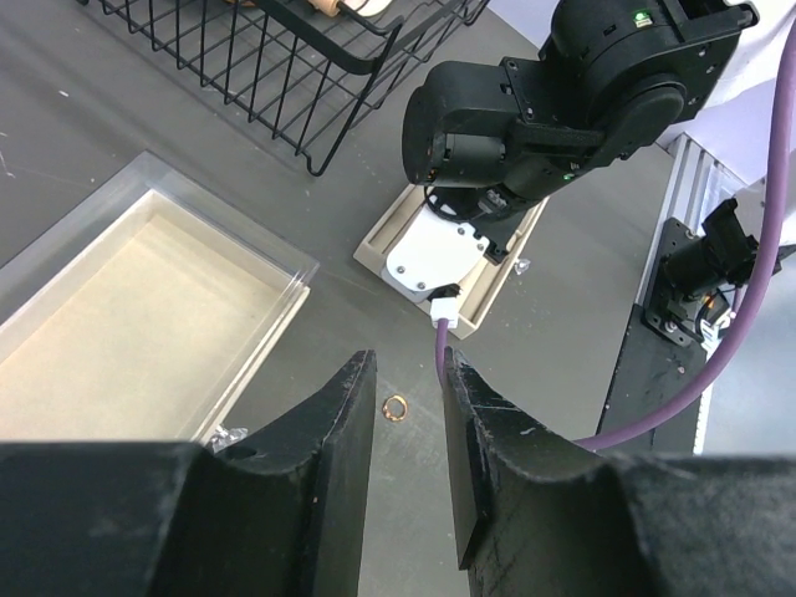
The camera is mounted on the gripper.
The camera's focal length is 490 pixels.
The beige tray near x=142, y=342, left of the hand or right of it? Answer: left
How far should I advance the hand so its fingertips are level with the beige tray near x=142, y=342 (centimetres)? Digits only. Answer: 10.2
